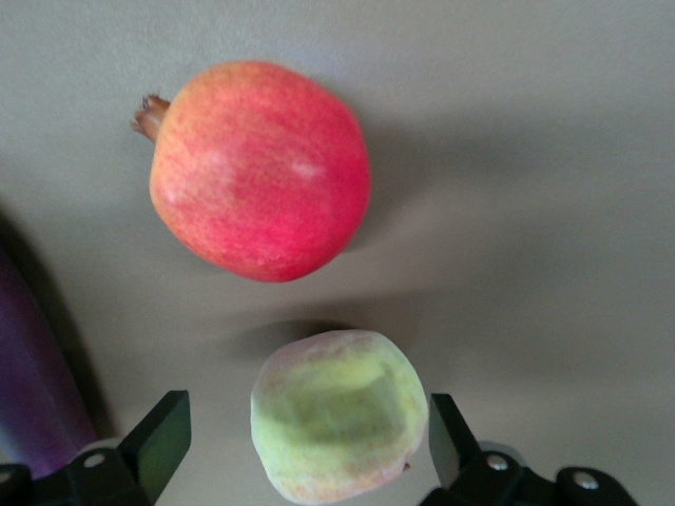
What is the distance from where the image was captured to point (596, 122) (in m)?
0.18

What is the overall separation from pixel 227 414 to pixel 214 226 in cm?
15.2

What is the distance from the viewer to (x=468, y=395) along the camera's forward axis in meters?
0.23

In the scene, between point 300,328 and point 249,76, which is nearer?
point 249,76

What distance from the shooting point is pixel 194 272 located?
0.672 feet

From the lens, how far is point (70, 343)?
21.9 cm

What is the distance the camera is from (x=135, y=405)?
0.23m

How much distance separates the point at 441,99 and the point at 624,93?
0.258 ft

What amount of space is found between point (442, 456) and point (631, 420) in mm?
170

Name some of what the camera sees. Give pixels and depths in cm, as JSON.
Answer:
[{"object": "red fruit", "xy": [262, 170], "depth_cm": 11.7}]

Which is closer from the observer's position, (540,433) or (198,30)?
(198,30)

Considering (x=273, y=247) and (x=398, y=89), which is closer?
(x=273, y=247)

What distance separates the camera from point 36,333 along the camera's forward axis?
20.0cm

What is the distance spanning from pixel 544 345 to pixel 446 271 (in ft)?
0.23

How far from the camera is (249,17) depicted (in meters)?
0.17

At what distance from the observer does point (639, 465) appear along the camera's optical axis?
0.24 metres

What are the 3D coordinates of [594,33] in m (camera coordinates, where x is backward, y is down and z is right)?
(-0.167, -0.091, 0.105)

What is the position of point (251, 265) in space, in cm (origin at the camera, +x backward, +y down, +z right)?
(-13.3, 0.3, -2.9)
